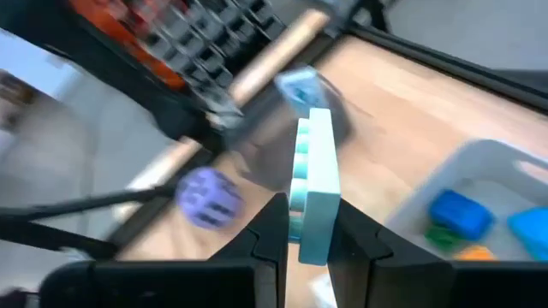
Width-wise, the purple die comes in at 11.2 centimetres.
